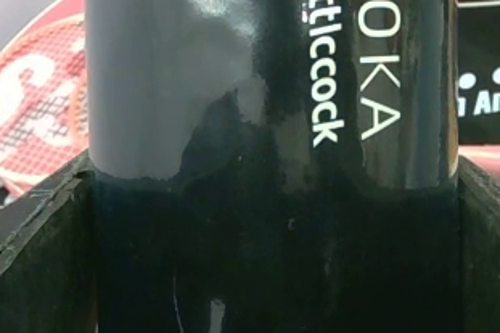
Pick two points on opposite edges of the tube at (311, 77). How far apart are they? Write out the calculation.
True size ≈ 5.9 cm
Opposite edges: (89, 80), (455, 76)
Size in the image = √((455 − 89)² + (80 − 76)²) = 366 px
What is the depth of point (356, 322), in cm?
10.1
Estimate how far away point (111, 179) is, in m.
0.110
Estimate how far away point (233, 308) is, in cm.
10.0
